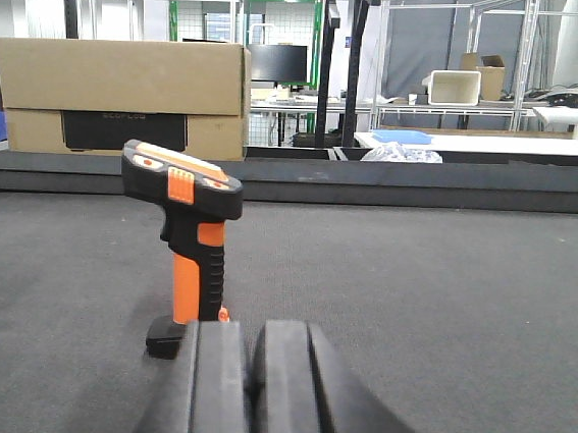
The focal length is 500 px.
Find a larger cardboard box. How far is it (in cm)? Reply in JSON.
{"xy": [83, 97], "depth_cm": 97.9}
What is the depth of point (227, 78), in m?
0.965
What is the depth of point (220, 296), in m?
0.444
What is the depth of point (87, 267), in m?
0.641
